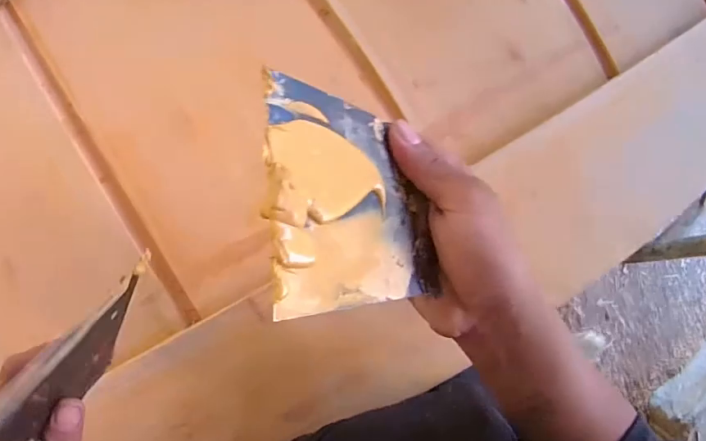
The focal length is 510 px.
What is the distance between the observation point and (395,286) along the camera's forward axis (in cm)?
24.2

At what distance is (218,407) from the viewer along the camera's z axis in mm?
361

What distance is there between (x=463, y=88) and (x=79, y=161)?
1.026ft

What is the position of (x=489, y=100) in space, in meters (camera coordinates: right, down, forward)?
(0.115, -0.096, 0.395)

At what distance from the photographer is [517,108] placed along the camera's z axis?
398 millimetres

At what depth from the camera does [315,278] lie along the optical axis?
0.21 meters

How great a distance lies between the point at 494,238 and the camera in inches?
9.55

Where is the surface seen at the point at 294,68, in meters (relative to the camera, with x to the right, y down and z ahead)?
(-0.040, -0.118, 0.380)

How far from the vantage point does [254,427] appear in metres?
0.36

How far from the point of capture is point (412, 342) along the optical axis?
1.221ft

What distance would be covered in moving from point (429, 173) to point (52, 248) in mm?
300

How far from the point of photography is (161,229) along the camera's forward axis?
1.214 feet

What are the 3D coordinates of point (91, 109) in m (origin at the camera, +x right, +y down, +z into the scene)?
(-0.202, -0.095, 0.358)

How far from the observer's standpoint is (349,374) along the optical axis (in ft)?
1.21
